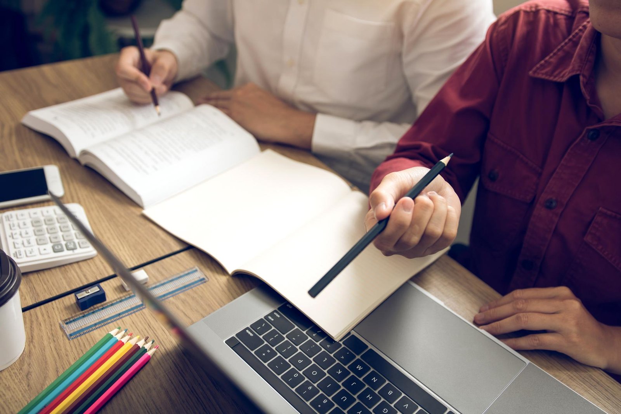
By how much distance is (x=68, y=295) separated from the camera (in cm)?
61

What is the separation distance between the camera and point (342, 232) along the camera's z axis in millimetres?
714

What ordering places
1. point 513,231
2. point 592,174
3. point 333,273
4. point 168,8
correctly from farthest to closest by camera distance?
1. point 168,8
2. point 513,231
3. point 592,174
4. point 333,273

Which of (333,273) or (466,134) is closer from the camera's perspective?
(333,273)

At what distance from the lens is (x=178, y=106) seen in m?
1.04

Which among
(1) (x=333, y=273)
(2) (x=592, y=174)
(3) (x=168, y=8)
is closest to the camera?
(1) (x=333, y=273)

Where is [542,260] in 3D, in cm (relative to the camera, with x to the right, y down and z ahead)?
(40, 9, 79)

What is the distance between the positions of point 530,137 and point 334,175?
34cm

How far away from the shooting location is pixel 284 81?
3.76 ft

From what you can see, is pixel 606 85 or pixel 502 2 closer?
pixel 606 85

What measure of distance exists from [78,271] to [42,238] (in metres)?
0.08

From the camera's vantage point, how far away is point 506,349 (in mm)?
584

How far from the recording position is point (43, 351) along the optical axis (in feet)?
1.77

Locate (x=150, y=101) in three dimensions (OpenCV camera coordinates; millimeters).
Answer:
(-357, -236, 1021)

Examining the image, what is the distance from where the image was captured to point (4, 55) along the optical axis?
7.07ft

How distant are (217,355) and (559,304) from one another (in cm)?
46

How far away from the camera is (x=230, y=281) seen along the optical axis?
661 millimetres

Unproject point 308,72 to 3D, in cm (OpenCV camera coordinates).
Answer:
(-1, -33, 111)

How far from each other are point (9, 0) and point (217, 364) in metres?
2.42

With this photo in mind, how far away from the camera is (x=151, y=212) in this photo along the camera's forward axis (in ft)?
2.51

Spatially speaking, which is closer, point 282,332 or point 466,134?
point 282,332

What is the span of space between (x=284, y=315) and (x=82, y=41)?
6.14 feet

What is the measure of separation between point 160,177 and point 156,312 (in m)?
0.54
